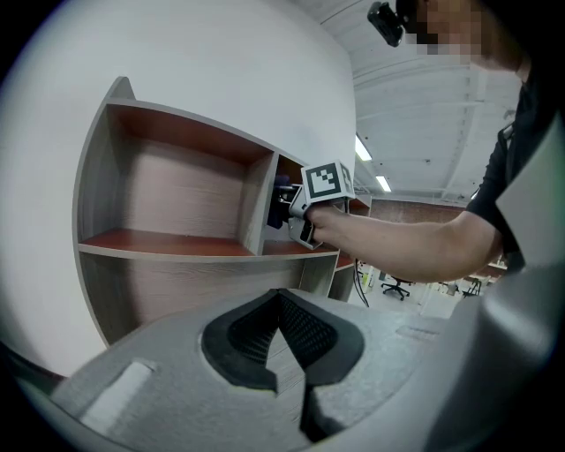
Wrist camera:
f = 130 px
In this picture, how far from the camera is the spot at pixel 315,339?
The depth is 6.1 cm.

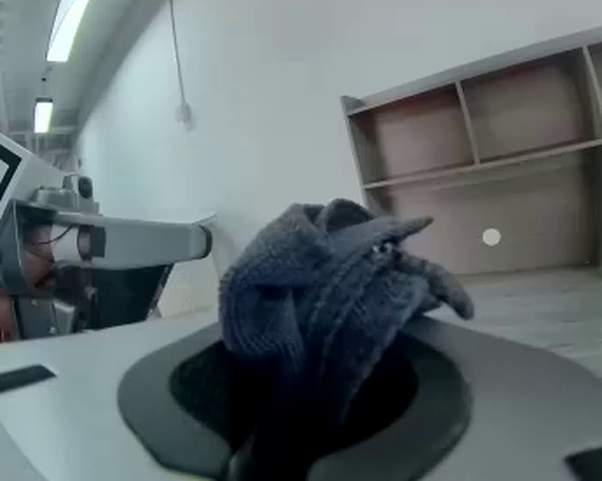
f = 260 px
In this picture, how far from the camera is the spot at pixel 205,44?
The depth is 109.2 cm.

